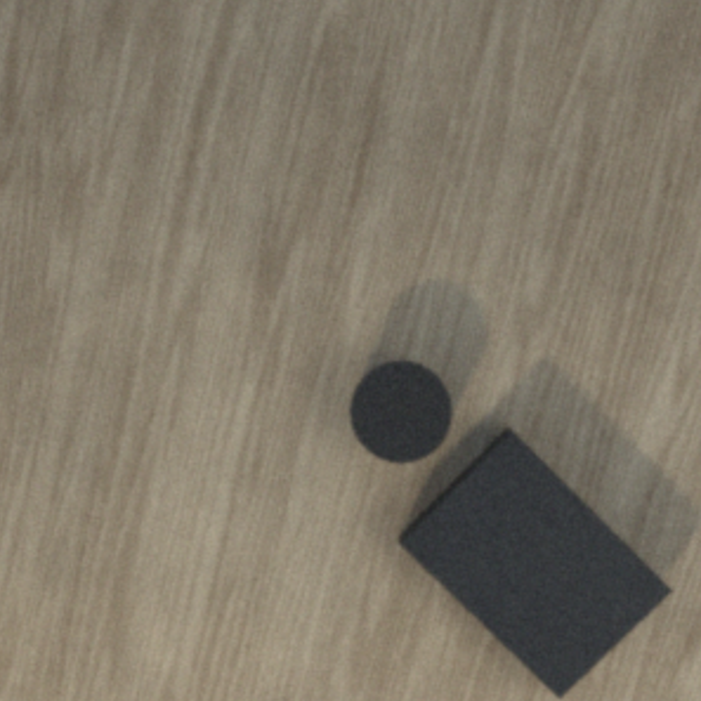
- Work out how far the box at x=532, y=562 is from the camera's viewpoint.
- 396 mm
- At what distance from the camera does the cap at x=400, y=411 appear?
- 399 mm
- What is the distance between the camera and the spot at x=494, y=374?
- 417 mm
